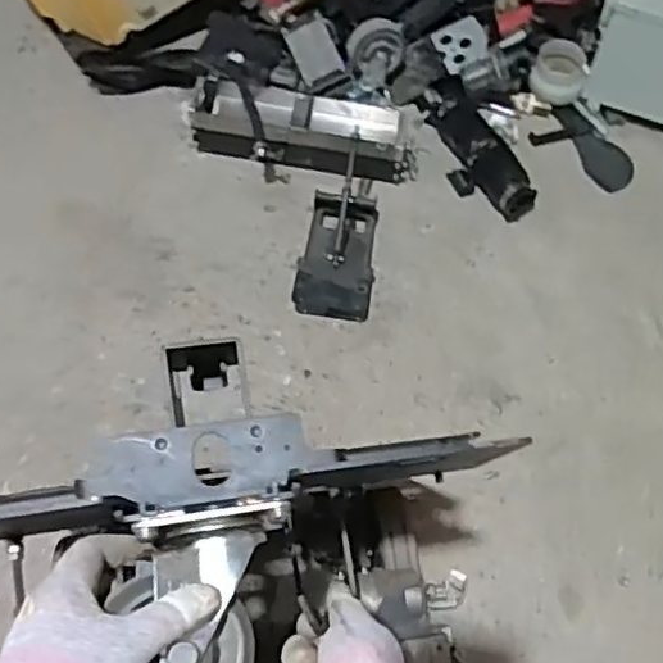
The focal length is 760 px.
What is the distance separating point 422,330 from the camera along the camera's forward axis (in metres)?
1.141

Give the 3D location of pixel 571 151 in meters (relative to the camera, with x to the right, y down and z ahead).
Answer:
(0.417, -0.306, 1.324)

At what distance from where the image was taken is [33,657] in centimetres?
38.0

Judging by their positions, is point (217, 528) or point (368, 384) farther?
point (368, 384)

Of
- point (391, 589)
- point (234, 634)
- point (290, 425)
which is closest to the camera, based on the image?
point (234, 634)

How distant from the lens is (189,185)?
4.183 feet

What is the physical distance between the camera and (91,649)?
1.259ft

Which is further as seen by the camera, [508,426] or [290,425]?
[508,426]

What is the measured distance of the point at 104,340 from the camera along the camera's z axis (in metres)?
1.108

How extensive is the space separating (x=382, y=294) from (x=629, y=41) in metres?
0.617

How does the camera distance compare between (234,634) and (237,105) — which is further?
(237,105)

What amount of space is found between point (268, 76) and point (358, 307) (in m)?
0.508

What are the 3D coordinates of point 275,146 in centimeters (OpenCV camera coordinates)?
(-8.1, -27.6, 121.8)

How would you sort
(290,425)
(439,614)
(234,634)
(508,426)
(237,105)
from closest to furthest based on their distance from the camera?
(234,634)
(290,425)
(439,614)
(508,426)
(237,105)

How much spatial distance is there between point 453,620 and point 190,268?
0.641 metres

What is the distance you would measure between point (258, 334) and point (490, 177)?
46.6 centimetres

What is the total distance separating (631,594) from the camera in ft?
2.977

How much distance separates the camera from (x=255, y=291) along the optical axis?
1164 millimetres

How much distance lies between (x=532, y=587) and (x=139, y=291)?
696mm

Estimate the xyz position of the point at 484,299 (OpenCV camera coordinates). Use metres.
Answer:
(0.237, -0.047, 1.165)

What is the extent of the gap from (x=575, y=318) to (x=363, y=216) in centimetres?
36.6

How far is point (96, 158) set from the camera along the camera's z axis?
1448 mm

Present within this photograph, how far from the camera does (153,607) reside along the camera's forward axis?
0.421 meters
